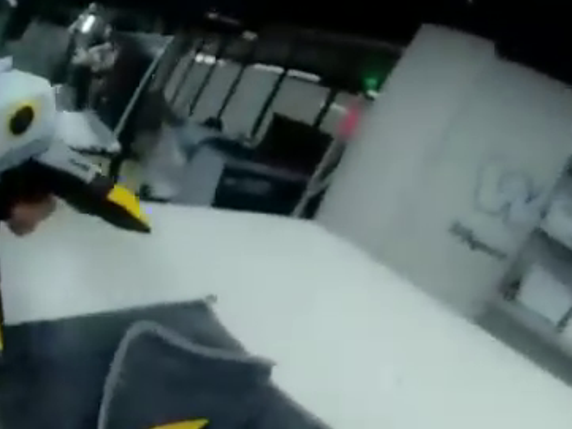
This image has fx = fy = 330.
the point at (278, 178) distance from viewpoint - 274.5cm
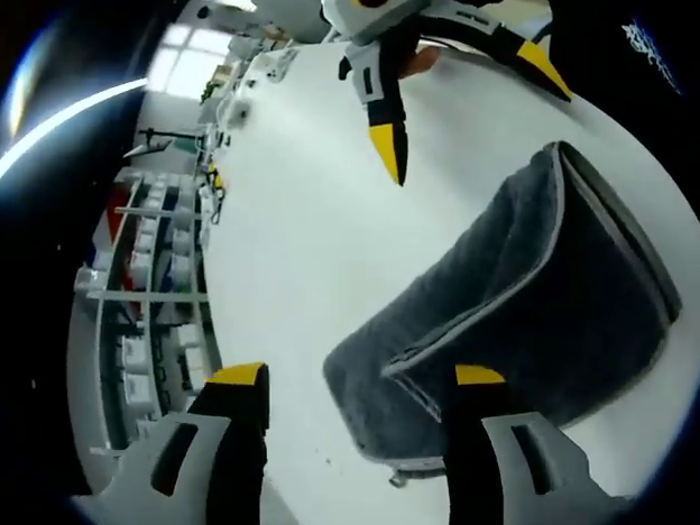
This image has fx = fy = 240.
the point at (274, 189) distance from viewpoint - 48.6cm
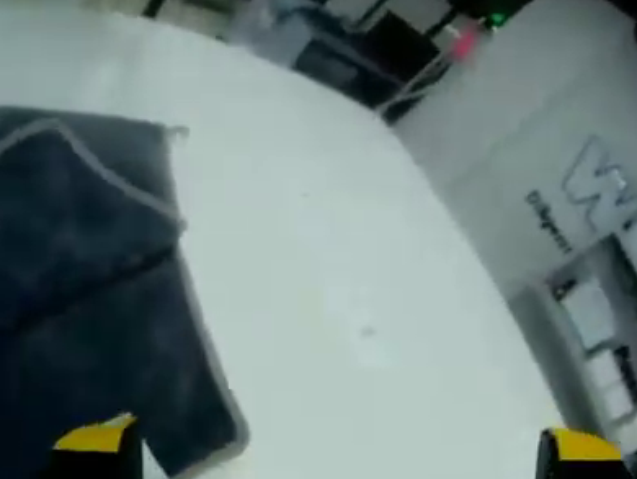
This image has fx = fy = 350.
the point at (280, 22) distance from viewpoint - 206.1cm
